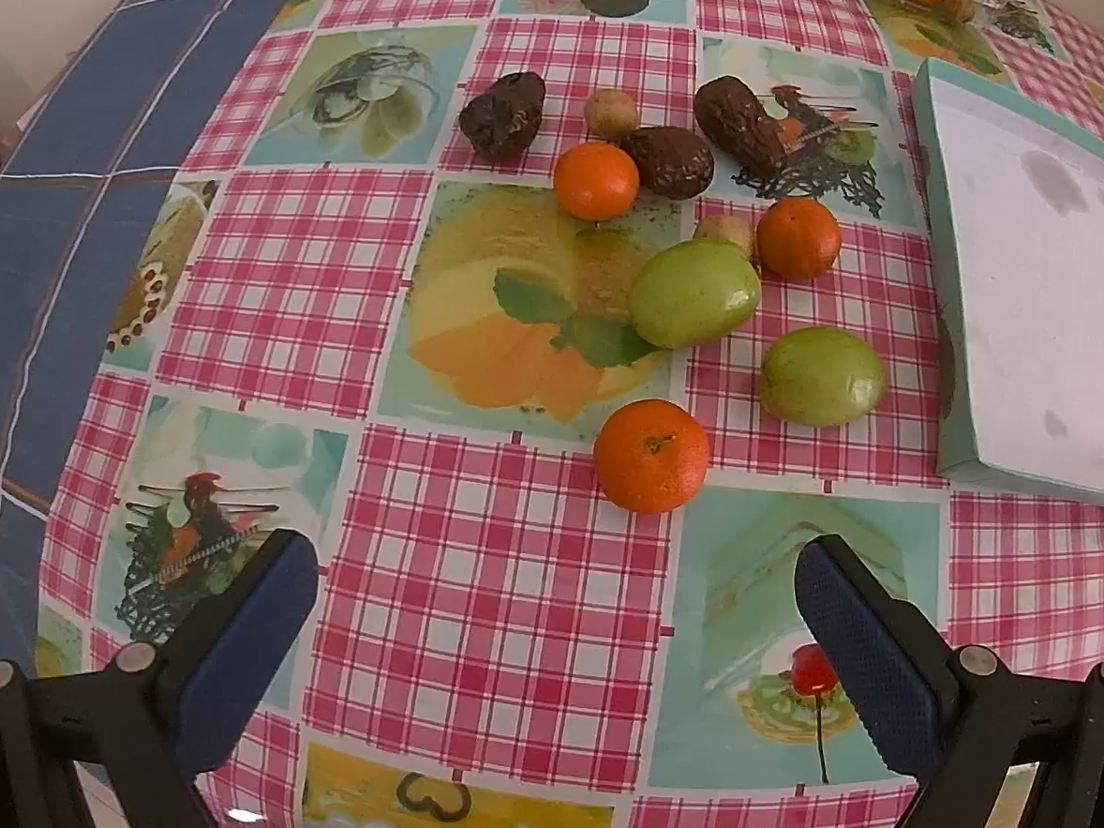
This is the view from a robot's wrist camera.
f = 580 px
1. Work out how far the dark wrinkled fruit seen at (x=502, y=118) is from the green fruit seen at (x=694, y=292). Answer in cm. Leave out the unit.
11.7
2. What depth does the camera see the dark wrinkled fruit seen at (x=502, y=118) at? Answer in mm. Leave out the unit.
238
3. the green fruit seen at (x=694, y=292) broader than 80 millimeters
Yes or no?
no
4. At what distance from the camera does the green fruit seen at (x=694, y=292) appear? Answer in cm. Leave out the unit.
19.8
